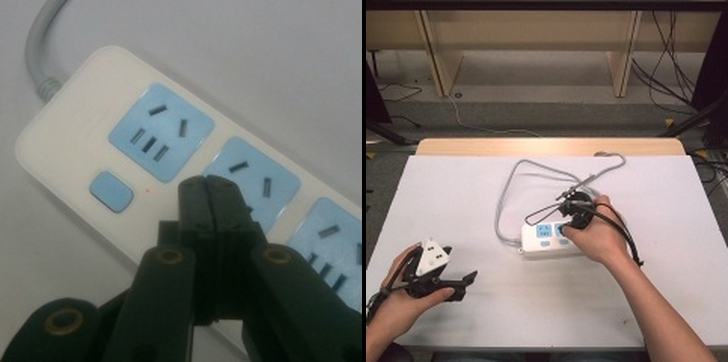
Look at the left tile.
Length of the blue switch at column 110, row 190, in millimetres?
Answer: about 18 millimetres
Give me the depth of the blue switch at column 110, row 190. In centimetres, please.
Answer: about 13.4 centimetres
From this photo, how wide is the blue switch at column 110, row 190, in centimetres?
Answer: about 1.2 centimetres
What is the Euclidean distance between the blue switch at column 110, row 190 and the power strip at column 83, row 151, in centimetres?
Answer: about 2.1 centimetres
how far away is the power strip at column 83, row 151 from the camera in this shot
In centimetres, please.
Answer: about 13.9 centimetres
